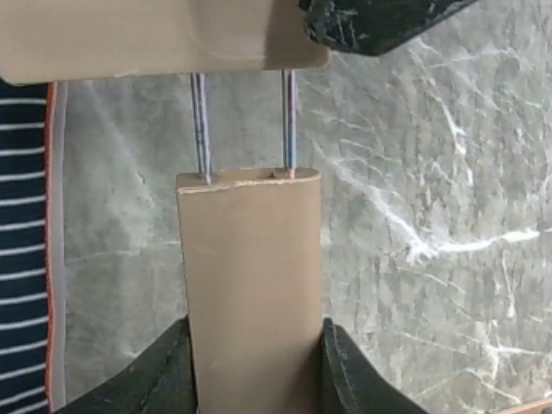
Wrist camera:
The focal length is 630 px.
What is the true 3D distance from the spot at (429, 267) to the spot at (509, 107)? Use metres. Reply in plain English. -> Straight line: 0.093 metres.
Depth of the spot at (548, 71) from the viewer? Use metres. Reply in plain English. -> Looks like 0.330 metres.
The spot at (18, 32) or the spot at (504, 384): which one is farther away from the camera? Reply in plain English. -> The spot at (504, 384) sits farther back.
Depth reading at the spot at (271, 219)? Use metres. Reply in plain English. -> Approximately 0.121 metres.
Check which of the spot at (352, 306) and the spot at (509, 107) is farther from the camera. Reply in plain English. -> The spot at (509, 107) is further away.
depth of the spot at (429, 267)
Use metres. Reply in plain English. -> Looks like 0.283 metres.
